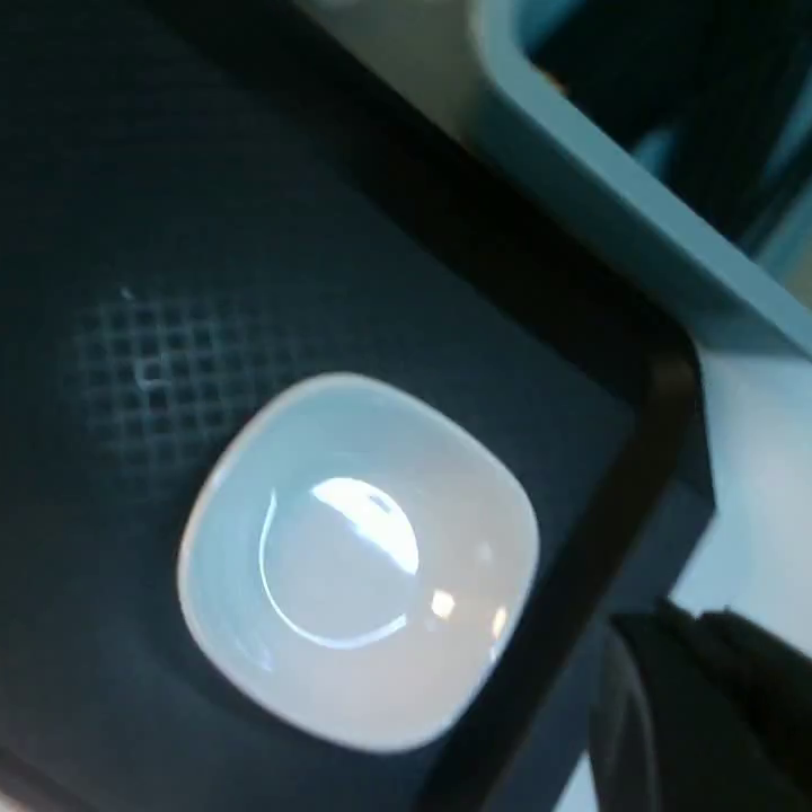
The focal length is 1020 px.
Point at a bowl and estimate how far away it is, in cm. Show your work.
Pixel: (362, 543)
Endpoints: (268, 709), (444, 416)
Apparent size = sqrt((444 - 268)^2 + (709 - 416)^2) = 342 px
Actual size ≈ 13.0 cm
Depth = focal length * actual size / apparent size = 1020 * 13.0 / 342 = 38.8 cm
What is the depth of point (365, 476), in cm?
40.4
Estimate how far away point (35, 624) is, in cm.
37.2
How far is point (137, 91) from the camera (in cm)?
40.9
